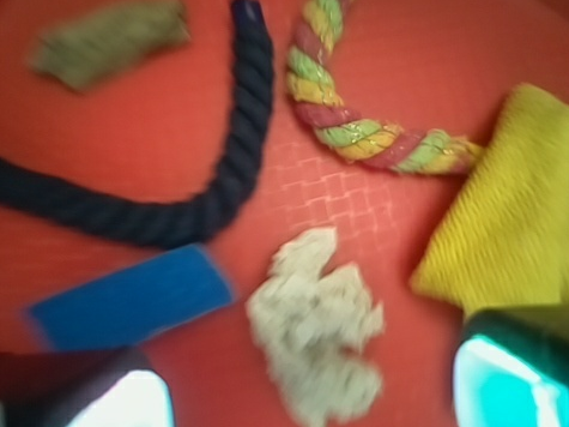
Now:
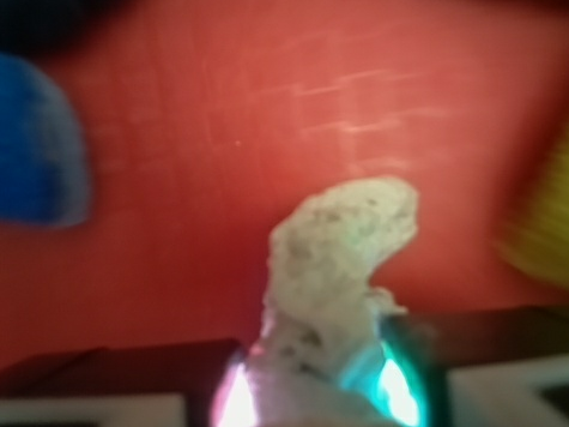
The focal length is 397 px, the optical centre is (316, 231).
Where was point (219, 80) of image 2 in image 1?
[285, 212]
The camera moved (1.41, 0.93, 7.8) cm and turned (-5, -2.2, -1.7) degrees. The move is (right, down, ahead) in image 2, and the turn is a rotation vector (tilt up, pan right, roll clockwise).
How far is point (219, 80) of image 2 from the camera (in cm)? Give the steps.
Match in image 1: (285, 212)
Lens distortion: small
Corrected for the turn = (285, 212) rotated by (5, 2.2, 1.7) degrees = (301, 176)
Parallax in y = 176 - 80 = 96 px
Pixels from centre = 176 - 231 = -55 px
Depth = (focal length * move down - pixels from centre * move ahead) / parallax = (397 * 0.93 - (-55) * 7.8) / 96 = (369.21 - (-429)) / 96 = 798.21 / 96 = 8.3 cm
